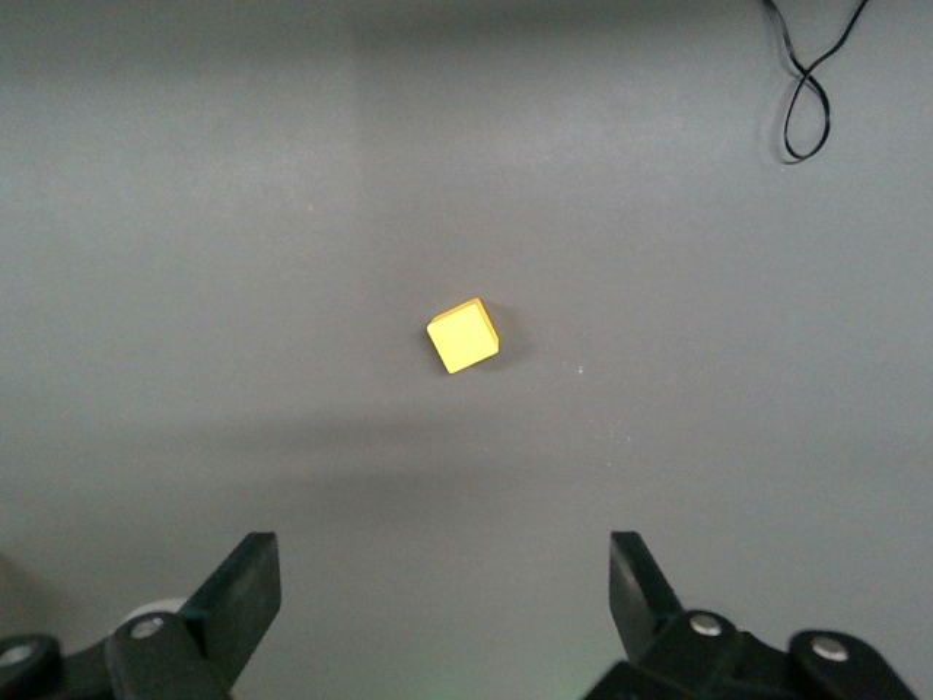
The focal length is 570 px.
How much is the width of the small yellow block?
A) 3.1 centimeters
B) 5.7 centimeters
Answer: B)
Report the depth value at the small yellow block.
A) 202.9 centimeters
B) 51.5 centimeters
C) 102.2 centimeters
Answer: B)
